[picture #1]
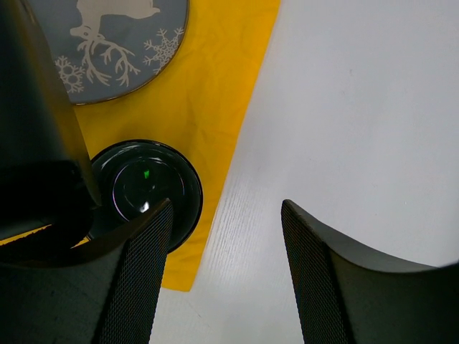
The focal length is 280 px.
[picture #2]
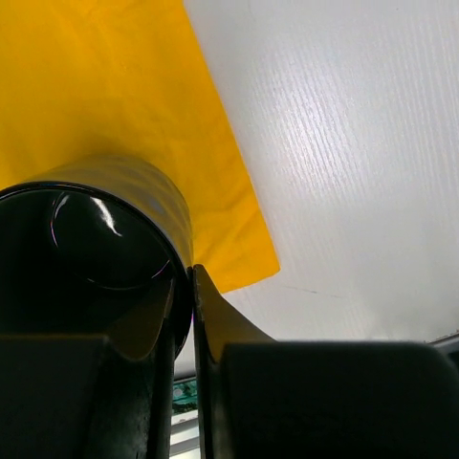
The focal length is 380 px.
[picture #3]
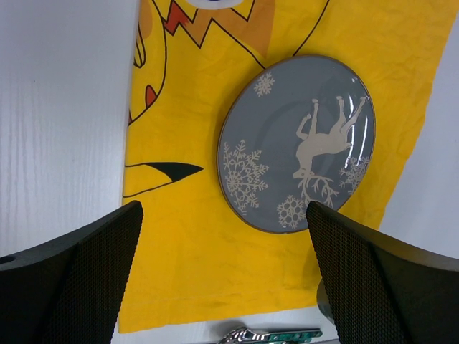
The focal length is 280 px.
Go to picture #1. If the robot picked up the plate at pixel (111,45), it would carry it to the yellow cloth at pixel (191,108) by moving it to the right in the frame.
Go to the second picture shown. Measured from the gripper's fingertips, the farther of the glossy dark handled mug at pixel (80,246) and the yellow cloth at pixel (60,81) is the yellow cloth.
